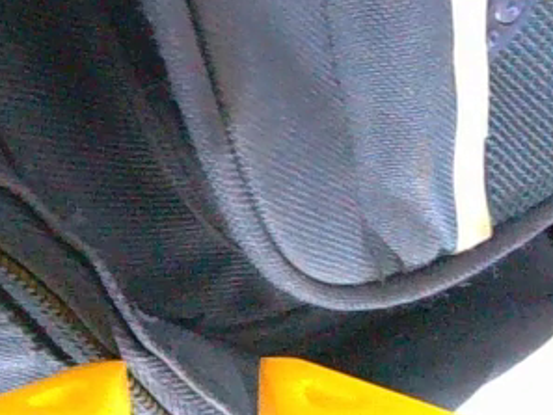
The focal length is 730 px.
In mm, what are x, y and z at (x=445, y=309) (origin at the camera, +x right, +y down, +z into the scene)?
(40, 24, 186)

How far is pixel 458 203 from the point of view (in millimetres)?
136

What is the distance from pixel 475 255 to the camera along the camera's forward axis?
14.6cm

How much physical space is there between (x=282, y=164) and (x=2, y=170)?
0.125 feet

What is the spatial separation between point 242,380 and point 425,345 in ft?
0.221

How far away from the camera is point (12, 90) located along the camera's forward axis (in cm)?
8.7

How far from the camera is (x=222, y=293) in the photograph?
12.5 centimetres

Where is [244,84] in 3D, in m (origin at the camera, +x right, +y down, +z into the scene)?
(-0.004, -0.016, 0.093)

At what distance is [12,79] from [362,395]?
5.5cm

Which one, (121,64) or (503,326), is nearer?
(121,64)

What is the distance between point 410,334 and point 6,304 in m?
0.109

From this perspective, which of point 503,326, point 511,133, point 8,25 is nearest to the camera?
point 8,25

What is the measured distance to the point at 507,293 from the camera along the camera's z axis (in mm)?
198

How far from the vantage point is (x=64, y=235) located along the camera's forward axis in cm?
9.2

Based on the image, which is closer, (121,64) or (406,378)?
(121,64)

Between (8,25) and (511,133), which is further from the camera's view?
(511,133)

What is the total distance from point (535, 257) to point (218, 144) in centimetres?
13.5

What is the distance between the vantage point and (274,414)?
7.9cm

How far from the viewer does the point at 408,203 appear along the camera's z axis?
12.7cm

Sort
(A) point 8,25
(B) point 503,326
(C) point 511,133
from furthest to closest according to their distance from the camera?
(B) point 503,326 → (C) point 511,133 → (A) point 8,25

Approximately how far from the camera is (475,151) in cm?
13.3

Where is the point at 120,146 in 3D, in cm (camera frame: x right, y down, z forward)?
(-2.1, -0.8, 9.8)

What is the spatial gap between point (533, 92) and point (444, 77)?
0.087ft
